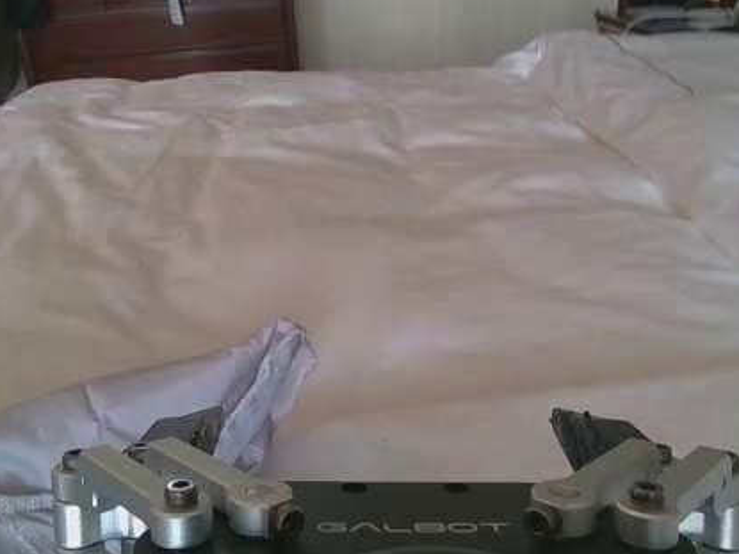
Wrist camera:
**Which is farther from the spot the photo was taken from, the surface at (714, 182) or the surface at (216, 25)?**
the surface at (216, 25)

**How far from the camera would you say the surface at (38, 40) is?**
285.8 cm

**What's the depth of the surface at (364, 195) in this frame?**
84.3 cm

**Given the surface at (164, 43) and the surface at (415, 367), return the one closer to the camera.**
the surface at (415, 367)

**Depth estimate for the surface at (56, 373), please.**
53.5 cm

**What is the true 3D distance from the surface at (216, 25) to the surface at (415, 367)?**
269.9 cm

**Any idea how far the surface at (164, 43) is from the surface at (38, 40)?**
52.7 cm

